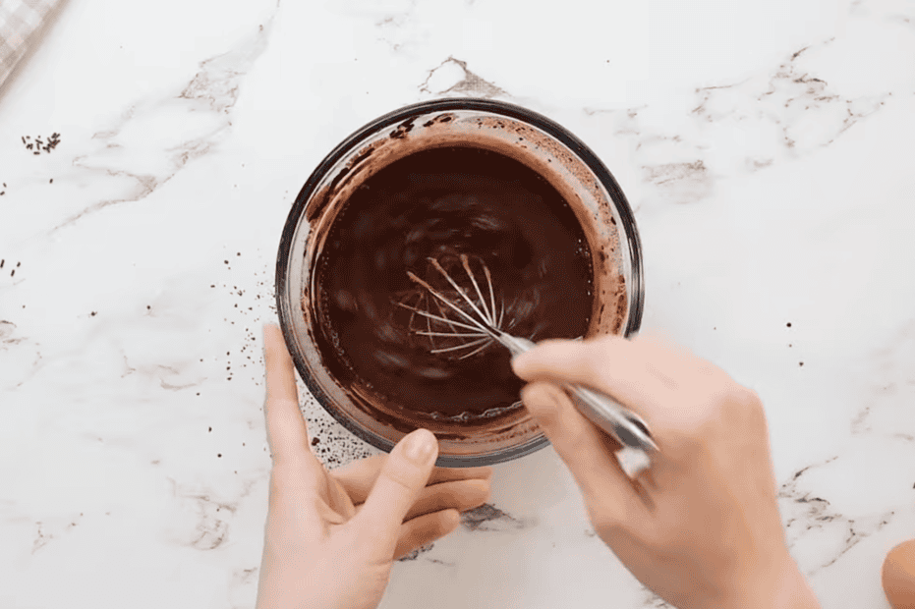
Quick one: depth of the glass bowl at x=481, y=135 in inches?
Roughly 20.3 inches.

How far is the whisk at x=488, y=327 from where the picture was taken in inches?
Roughly 19.9 inches.

Tell me how far into the scene the spot at pixel x=211, y=484 sits, measured from the camera. (in inches)
Roughly 21.6 inches.

